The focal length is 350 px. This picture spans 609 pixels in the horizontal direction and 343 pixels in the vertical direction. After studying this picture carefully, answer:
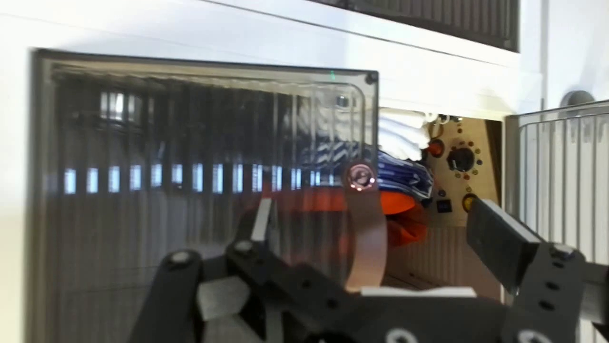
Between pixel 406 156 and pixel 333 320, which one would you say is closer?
pixel 333 320

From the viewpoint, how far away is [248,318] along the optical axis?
11.3cm

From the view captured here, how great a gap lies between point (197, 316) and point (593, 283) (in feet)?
0.40

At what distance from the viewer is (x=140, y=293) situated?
20.5 cm

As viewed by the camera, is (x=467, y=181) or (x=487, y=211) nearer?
(x=487, y=211)

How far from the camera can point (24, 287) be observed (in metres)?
0.19

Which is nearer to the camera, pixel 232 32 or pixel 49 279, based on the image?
pixel 49 279

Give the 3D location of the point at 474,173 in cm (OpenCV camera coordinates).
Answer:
(19.0, 0.2, 39.0)

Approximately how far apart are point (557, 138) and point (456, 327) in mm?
296

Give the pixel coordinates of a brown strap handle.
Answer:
[371,238]

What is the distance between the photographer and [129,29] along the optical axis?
0.716 feet

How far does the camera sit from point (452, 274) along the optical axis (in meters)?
0.46

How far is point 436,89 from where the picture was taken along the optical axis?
0.31 meters

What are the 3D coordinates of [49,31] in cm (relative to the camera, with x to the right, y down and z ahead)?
(-14.6, -8.0, 20.0)

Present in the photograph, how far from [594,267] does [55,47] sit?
0.27 meters

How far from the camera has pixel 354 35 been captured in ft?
0.94

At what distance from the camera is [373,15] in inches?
11.64

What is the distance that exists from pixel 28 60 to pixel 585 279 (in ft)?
0.90
